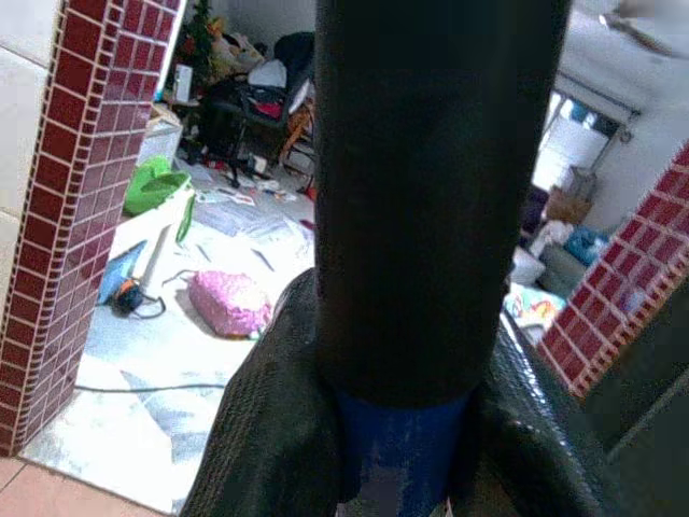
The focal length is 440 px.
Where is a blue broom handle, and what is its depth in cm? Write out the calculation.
Location: (403, 459)
Edges: (346, 454), (451, 457)
Apparent span = sqrt((451 - 346)**2 + (457 - 454)**2) = 105 px
Real span ~ 1.6 cm
Distance from the camera = focal length * real span / apparent span = 440 * 1.6 / 105 = 6.7 cm
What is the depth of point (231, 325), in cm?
137.2
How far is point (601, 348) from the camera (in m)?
0.727
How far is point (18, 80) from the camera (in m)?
0.573
